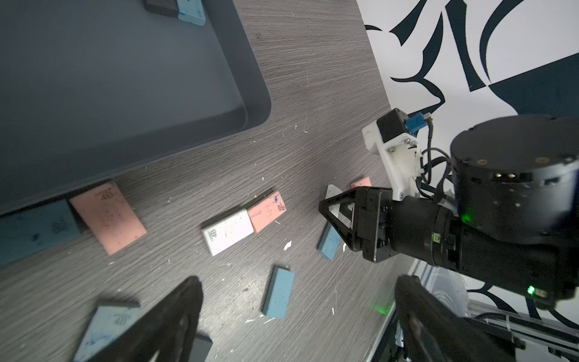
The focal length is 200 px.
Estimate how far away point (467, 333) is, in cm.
6.2
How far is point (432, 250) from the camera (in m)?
0.173
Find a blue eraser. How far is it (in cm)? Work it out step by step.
Pixel: (279, 291)
Edge pixels: (267, 290), (290, 296)
Span in pixels = √((290 − 267)² + (296 − 290)²) = 24 px
Physical span ≈ 2.7 cm
Distance from the camera = focal length × physical span / span in pixels = 200 × 2.7 / 24 = 22.5 cm
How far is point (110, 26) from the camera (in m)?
0.164
